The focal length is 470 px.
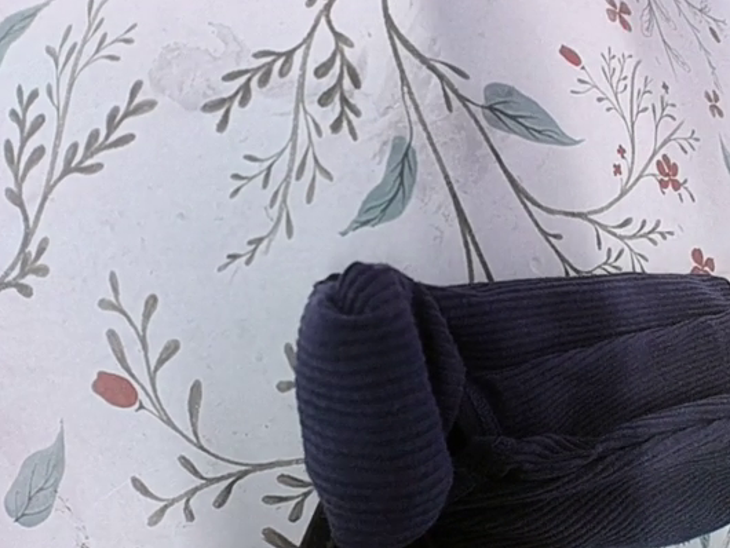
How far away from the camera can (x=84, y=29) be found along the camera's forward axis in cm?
8.8

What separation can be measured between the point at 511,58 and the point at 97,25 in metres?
0.11

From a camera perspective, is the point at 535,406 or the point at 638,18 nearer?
the point at 535,406

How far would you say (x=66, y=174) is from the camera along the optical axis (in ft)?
0.29

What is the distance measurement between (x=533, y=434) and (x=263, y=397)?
0.194 feet

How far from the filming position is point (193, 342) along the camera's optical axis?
9.4cm

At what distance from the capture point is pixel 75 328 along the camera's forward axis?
0.09 meters

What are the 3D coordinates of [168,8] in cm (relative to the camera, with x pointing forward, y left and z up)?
(9.3, 4.7, 6.4)

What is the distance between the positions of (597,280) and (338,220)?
0.07 m

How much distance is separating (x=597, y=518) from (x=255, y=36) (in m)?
0.14

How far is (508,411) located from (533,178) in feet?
0.19

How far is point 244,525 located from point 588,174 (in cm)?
12.7

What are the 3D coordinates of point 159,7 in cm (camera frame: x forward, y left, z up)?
(9.3, 4.9, 6.4)

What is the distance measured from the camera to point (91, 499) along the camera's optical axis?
0.09m

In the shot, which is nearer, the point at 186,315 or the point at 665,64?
the point at 186,315

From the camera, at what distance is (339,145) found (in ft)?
0.34

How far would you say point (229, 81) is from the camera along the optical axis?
9.7cm

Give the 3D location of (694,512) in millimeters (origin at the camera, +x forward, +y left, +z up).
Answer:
(90, -86, -62)

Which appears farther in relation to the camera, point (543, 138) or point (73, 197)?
point (543, 138)

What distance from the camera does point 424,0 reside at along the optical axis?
0.11 m

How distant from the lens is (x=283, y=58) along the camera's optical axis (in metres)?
0.10
